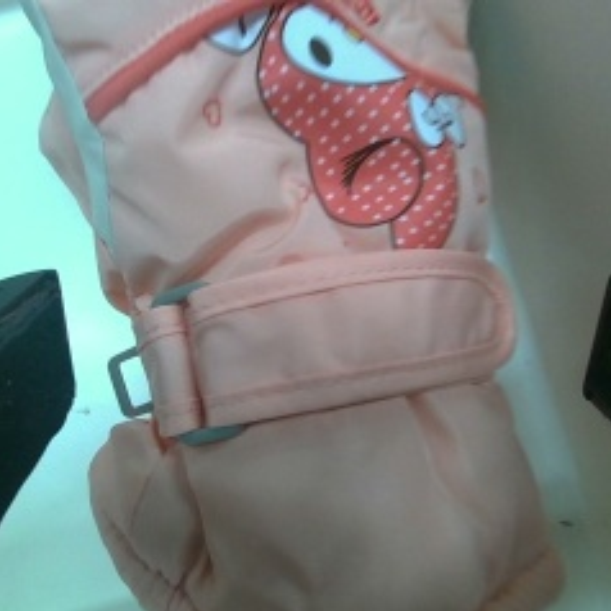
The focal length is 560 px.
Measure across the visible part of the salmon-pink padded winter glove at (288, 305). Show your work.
Real size ~ 6.5 cm
Opposite edges: (135, 327), (499, 276)
Size in the image = sqrt((499 - 135)**2 + (327 - 276)**2) = 368 px
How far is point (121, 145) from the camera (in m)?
0.09
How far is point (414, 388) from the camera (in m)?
0.09
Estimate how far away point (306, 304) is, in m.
0.09
